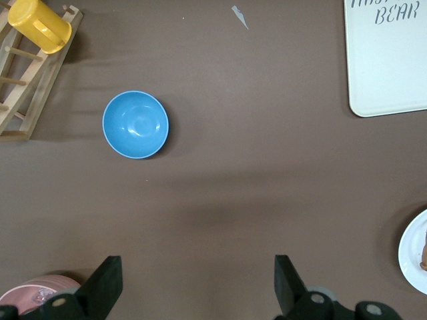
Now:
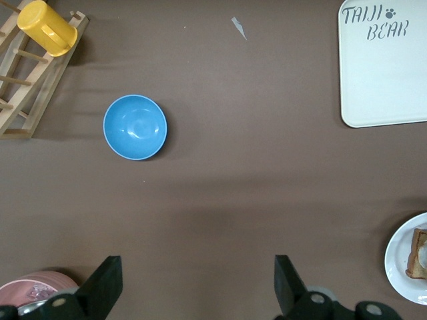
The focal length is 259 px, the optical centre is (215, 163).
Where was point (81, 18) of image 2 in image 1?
[74, 12]
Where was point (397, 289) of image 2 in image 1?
[413, 283]
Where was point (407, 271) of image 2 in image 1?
[421, 264]
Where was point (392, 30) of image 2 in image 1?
[402, 12]
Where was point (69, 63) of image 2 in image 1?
[64, 60]
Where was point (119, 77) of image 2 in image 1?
[116, 73]
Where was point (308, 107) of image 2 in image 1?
[315, 97]
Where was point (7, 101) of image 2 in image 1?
[2, 101]
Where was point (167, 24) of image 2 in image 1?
[165, 15]
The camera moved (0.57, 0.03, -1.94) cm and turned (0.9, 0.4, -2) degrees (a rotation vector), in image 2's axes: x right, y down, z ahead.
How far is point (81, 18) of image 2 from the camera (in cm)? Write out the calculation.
In image 1: (74, 12)
Lens distortion: small
With the camera's turn undone = (74, 12) rotated by (-0.9, -0.4, 2) degrees = (78, 12)
Shift in y = 12 - 18 = -6 px, too small to triangulate
Depth ≈ 53.4 cm
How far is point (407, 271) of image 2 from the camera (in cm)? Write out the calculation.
In image 1: (421, 264)
Lens distortion: small
With the camera's turn undone = (421, 264) rotated by (-0.9, -0.4, 2) degrees = (416, 275)
Shift in x = 416 - 407 = 9 px, too small to triangulate
Depth ≈ 58.0 cm
